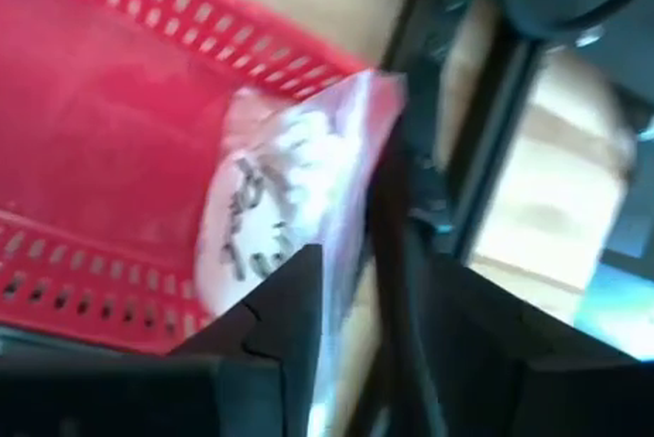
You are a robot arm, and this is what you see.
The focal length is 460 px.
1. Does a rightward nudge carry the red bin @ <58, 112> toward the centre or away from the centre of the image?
Toward the centre.
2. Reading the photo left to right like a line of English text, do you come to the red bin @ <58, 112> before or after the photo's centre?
Before.
